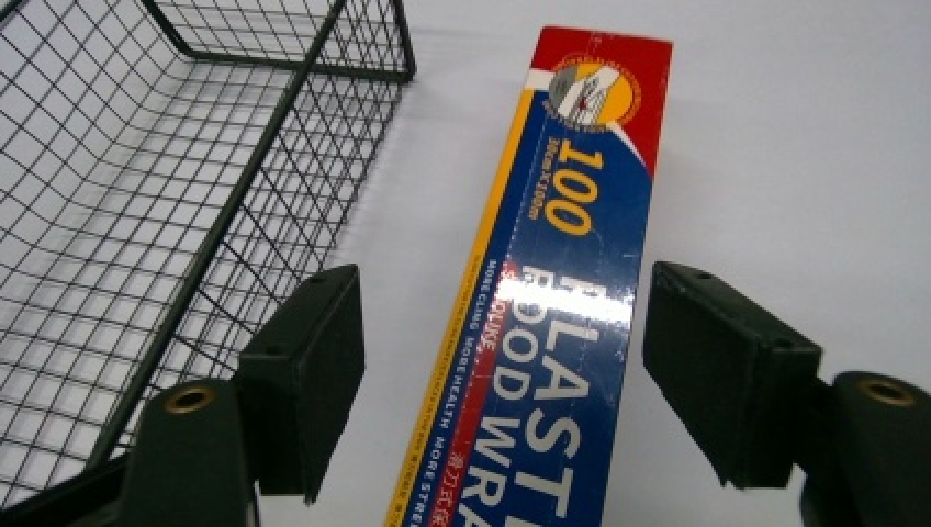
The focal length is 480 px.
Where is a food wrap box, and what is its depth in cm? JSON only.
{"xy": [556, 286], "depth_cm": 14.1}
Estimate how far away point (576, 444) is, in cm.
12.2
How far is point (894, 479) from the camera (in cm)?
4.8
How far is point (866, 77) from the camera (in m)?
0.24
